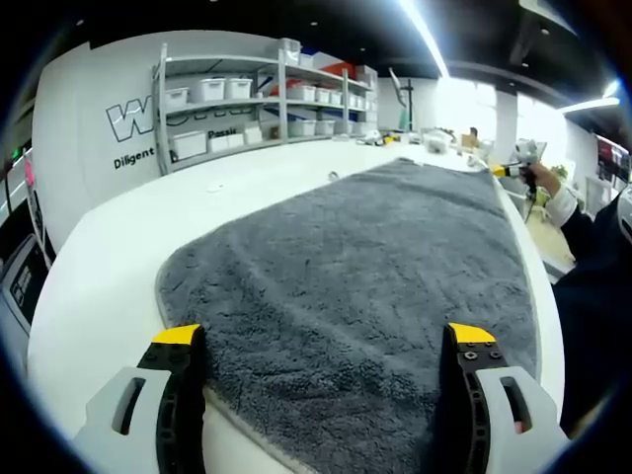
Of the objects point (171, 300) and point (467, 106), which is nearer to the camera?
point (171, 300)

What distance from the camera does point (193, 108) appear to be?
144.7 centimetres

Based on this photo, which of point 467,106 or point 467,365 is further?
point 467,106

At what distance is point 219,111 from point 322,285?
298.4 centimetres

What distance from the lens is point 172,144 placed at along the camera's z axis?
1668 millimetres

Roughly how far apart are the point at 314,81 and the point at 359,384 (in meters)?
4.30

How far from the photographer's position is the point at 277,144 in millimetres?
2595

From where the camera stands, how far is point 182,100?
55.78 inches

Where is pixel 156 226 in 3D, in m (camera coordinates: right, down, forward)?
(-0.261, -0.017, 0.259)

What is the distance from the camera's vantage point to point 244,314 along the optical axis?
0.12 meters

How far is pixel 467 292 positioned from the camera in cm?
12.9

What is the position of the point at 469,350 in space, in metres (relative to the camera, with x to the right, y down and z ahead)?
(0.073, 0.055, 0.072)

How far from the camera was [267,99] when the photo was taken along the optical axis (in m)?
2.07

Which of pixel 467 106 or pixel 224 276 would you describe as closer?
pixel 224 276

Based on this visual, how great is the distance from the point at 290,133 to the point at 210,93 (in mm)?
1753

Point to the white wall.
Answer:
[99,138]

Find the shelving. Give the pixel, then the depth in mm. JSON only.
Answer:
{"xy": [262, 99], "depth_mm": 2011}

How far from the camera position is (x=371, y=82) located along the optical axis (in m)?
4.06

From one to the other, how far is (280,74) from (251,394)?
294.4 cm
